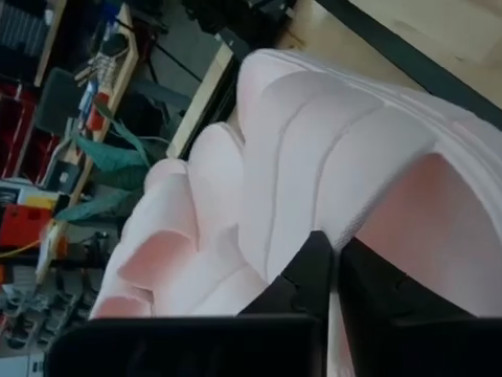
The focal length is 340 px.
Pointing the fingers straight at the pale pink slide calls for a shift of 10 mm to the right and 25 mm up.
